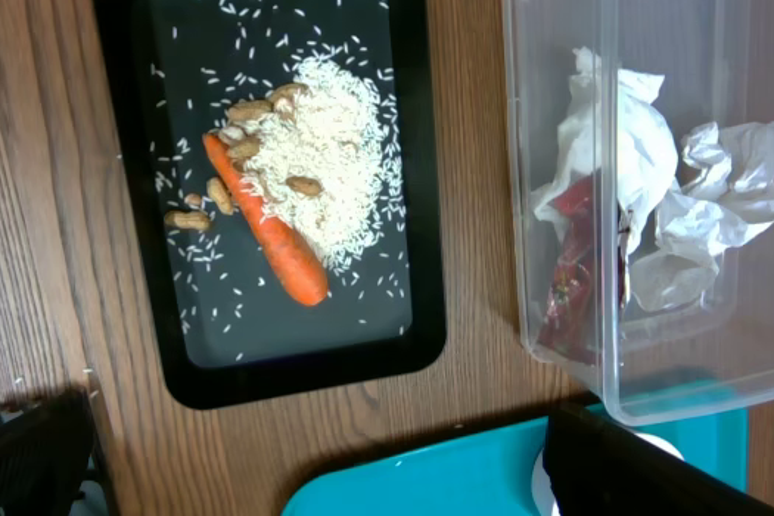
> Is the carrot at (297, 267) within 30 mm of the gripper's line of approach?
no
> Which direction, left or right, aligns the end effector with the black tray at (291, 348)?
left
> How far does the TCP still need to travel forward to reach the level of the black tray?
208 mm
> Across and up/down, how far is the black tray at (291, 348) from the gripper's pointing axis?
21 mm to the left, 142 mm down
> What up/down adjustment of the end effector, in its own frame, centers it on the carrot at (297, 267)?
74 mm down
